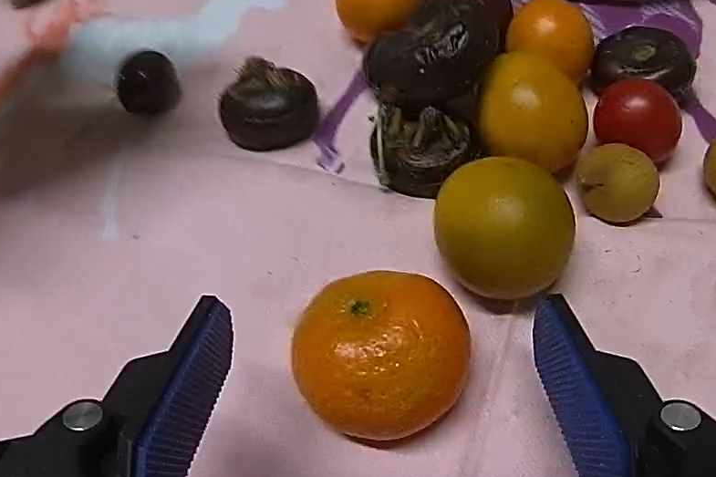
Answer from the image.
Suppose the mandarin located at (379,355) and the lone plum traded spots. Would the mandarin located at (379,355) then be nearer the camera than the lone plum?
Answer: No
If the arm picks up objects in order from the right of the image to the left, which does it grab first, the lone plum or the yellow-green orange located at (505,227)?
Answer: The yellow-green orange
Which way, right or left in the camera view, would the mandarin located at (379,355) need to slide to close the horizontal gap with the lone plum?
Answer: Left
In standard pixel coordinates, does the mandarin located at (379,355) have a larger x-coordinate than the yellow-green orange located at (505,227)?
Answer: No
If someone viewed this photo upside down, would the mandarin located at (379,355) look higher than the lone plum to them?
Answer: Yes
